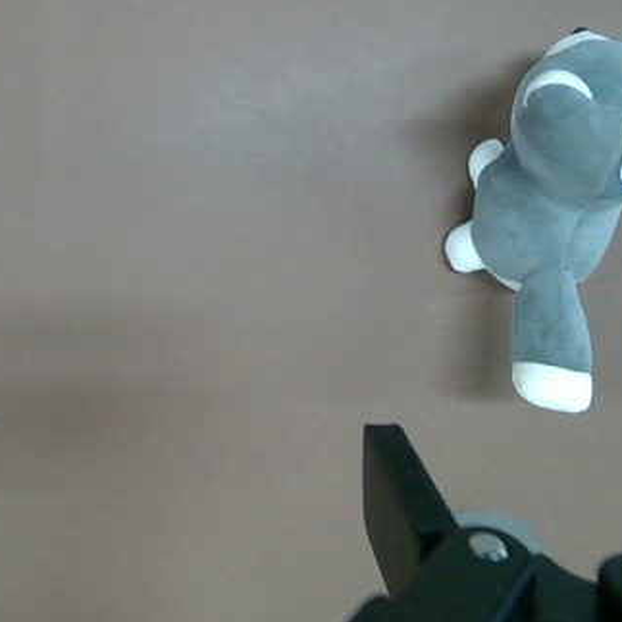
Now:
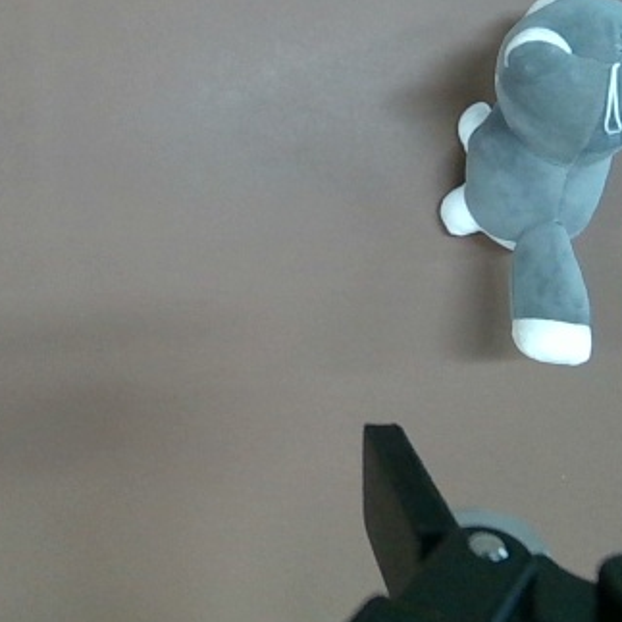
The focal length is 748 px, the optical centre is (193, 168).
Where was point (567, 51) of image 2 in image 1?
[588, 96]
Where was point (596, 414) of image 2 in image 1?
[588, 462]
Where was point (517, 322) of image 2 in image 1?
[517, 365]
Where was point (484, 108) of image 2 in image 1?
[496, 146]
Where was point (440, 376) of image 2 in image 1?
[433, 412]
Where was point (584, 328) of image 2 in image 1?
[586, 376]
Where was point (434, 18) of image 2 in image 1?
[451, 51]
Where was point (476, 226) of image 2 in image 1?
[481, 264]
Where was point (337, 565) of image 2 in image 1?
[318, 598]
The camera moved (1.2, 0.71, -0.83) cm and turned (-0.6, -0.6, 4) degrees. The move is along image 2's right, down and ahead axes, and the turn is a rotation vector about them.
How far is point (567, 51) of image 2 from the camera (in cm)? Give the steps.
Match in image 1: (588, 96)
Lens distortion: small
With the camera's turn undone = (588, 96) rotated by (0.6, 0.6, -4) degrees = (592, 60)
Disparity in x = 592 - 567 = 25 px
Pixels from centre = 592 - 193 = 399 px
Depth = (focal length × move right - pixels from centre × move ahead) / disparity = (748 × 1.2 - 399 × (-0.83)) / 25 = (897.6 - (-331.17)) / 25 = 1228.77 / 25 = 49.2 cm
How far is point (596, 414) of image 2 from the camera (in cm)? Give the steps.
Match in image 1: (588, 462)
Lens distortion: small
With the camera's turn undone = (588, 462) rotated by (0.6, 0.6, -4) degrees = (616, 426)
Disparity in x = 616 - 596 = 20 px
Pixels from centre = 616 - 193 = 423 px
Depth = (focal length × move right - pixels from centre × move ahead) / disparity = (748 × 1.2 - 423 × (-0.83)) / 20 = (897.6 - (-351.09)) / 20 = 1248.69 / 20 = 62.4 cm
